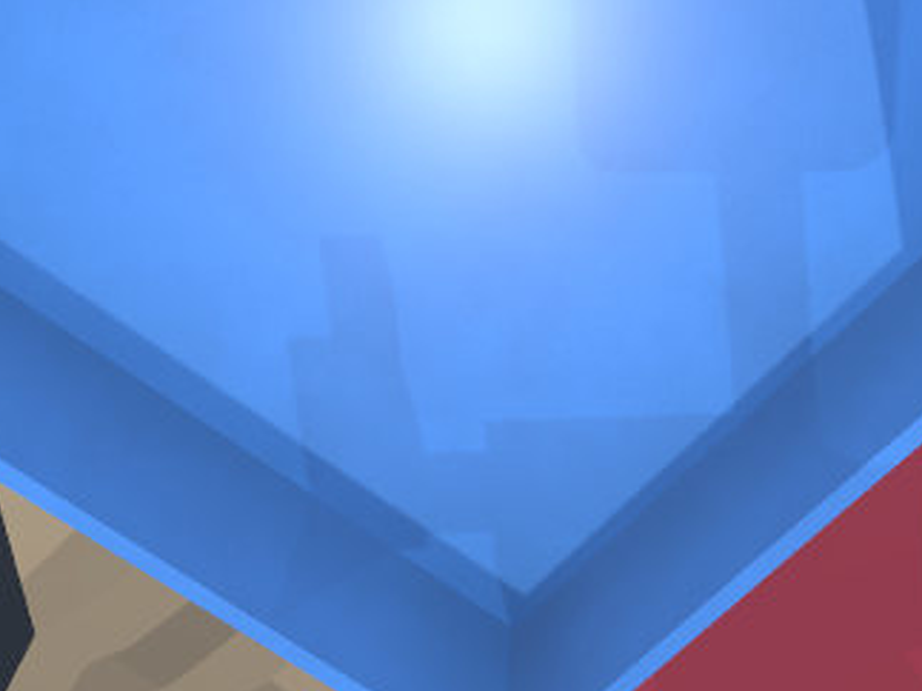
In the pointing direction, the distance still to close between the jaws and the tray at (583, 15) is 5.6 in.
